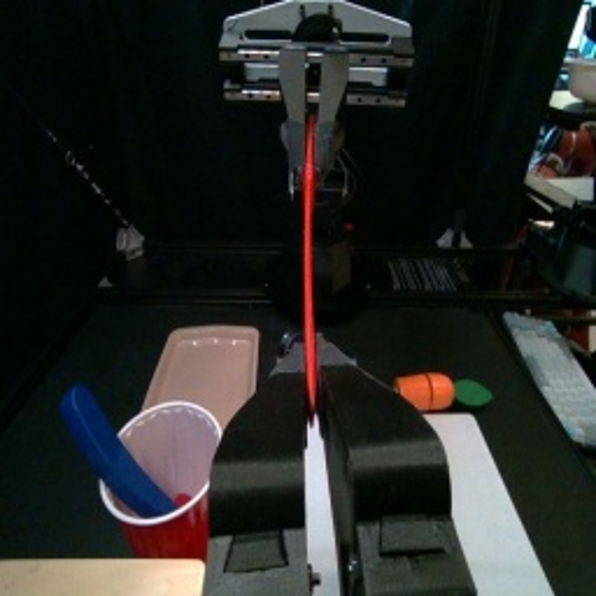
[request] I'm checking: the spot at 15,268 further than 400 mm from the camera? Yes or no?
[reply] yes
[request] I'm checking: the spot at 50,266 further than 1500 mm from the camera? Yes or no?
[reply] no
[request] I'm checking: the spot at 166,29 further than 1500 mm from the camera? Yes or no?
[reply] no
